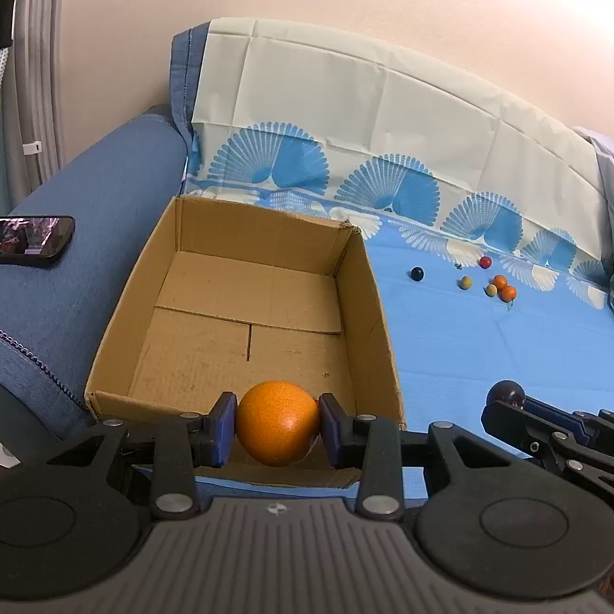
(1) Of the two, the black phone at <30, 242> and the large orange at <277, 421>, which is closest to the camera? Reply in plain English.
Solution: Checking the black phone at <30, 242> against the large orange at <277, 421>, the one with less depth is the large orange.
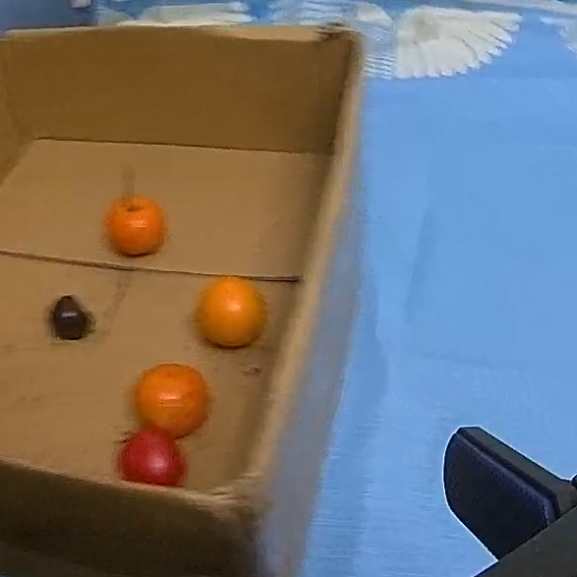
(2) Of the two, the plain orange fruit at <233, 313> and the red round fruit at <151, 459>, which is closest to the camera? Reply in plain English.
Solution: Checking the plain orange fruit at <233, 313> against the red round fruit at <151, 459>, the one with less depth is the red round fruit.
